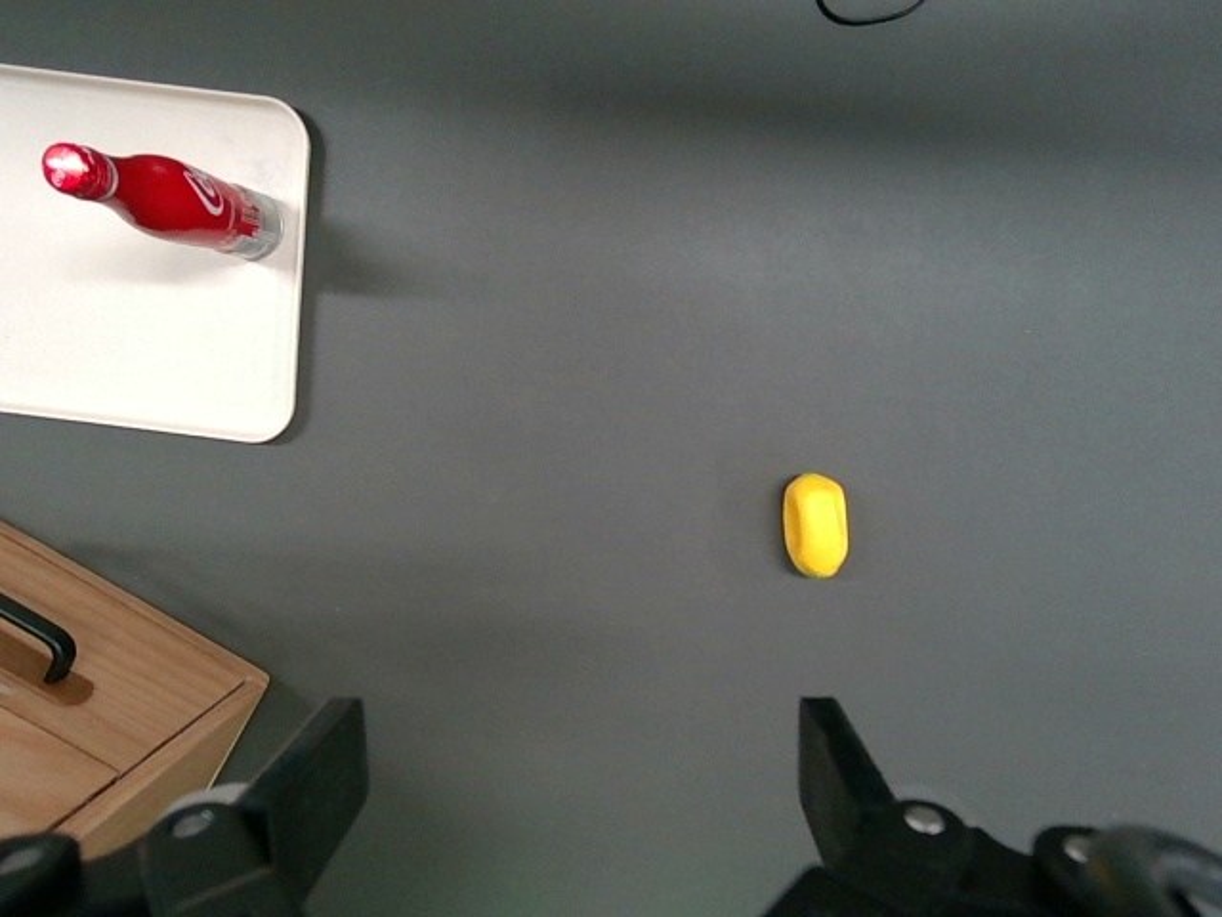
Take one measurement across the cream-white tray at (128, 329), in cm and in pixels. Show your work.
Real size ≈ 26.7 cm
Opposite edges: (136, 426), (156, 85)
Apparent size = √((156 - 136)² + (426 - 85)²) = 342 px
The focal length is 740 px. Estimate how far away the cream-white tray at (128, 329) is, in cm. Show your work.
Distance from the camera = focal length × real size / apparent size = 740 × 26.7 / 342 = 57.8 cm
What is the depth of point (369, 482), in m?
0.60
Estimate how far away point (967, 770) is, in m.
0.63
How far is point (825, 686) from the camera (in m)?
0.62
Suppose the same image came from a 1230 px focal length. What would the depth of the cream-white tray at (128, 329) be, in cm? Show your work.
Distance from the camera = focal length × real size / apparent size = 1230 × 26.7 / 342 = 96.0 cm
